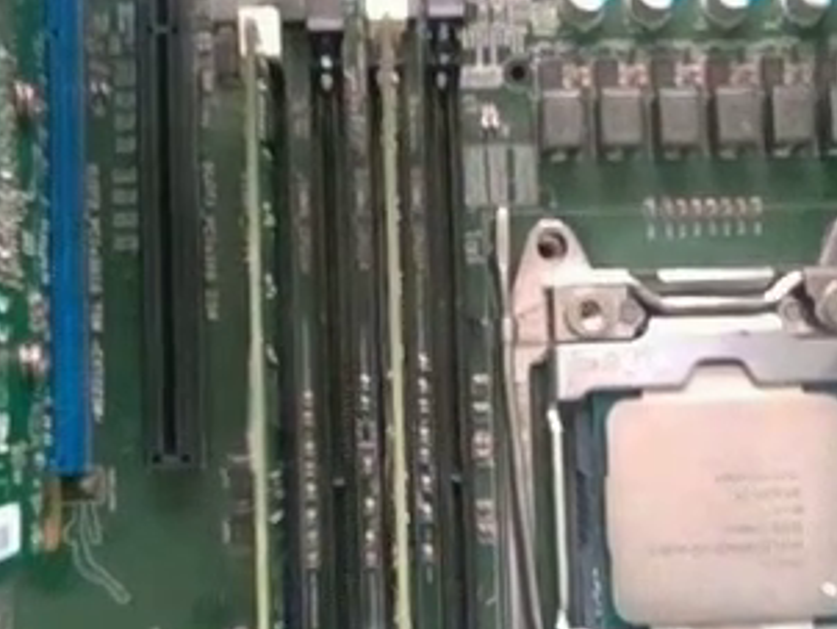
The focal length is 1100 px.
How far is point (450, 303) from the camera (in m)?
0.195
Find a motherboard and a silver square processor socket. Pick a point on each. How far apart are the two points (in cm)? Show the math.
Motherboard: at (406, 217), depth ≈ 19.5 cm
Silver square processor socket: at (733, 497), depth ≈ 19.0 cm
Difference across the image ≈ 7.5 cm
Depth difference = 19.5 − 19.0 = 0.5 cm
Total distance = √(difference across the image² + depth difference²) = √(7.5² + 0.5²) = 7.5 cm
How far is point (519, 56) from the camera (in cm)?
20.0
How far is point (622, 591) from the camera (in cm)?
18.9
